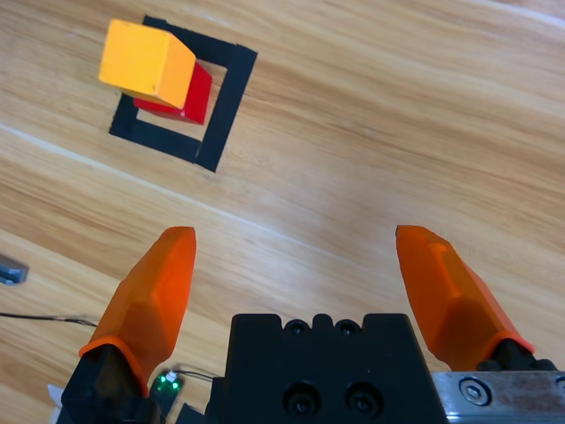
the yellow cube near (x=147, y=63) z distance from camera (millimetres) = 210
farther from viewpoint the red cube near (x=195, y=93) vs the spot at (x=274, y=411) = red cube near (x=195, y=93)
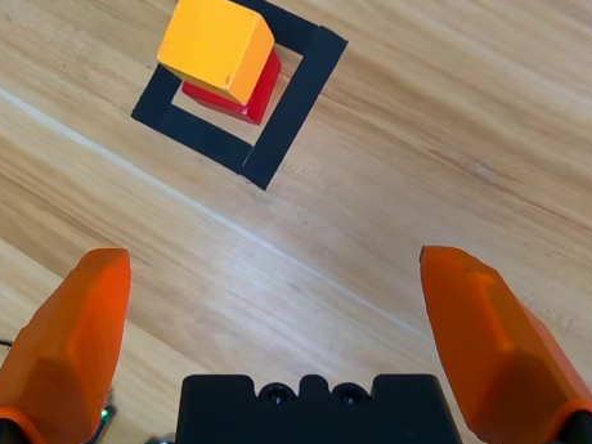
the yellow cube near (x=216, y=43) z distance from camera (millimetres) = 236
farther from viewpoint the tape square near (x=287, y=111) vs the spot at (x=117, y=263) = tape square near (x=287, y=111)
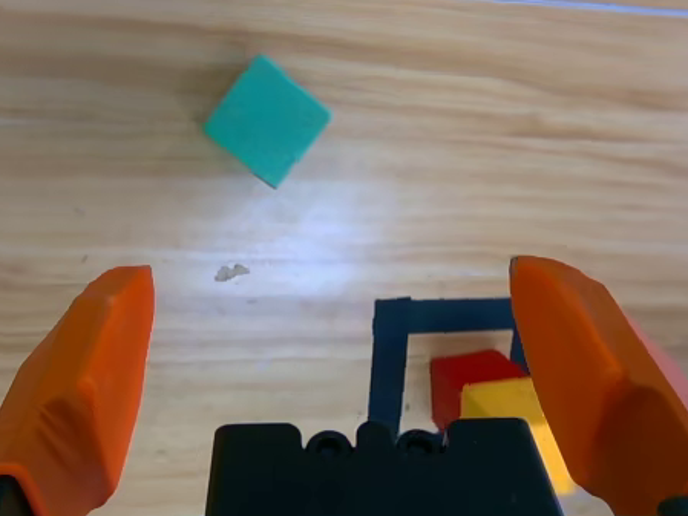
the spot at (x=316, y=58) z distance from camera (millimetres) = 284
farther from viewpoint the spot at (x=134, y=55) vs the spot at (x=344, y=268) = spot at (x=344, y=268)
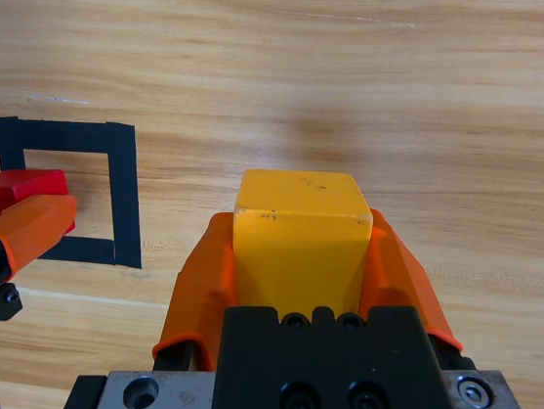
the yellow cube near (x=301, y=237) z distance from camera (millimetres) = 116
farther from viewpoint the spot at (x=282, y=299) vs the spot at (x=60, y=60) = spot at (x=60, y=60)
